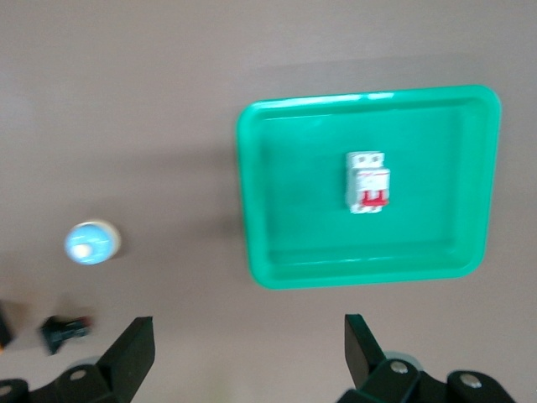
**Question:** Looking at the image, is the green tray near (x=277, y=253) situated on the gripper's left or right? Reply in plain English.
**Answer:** It's right for the green tray.

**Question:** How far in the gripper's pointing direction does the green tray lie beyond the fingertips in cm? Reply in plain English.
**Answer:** 31.9 cm.

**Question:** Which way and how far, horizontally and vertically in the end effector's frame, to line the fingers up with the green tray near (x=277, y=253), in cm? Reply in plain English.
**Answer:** Move the gripper 2.4 cm right and 5.3 cm down.

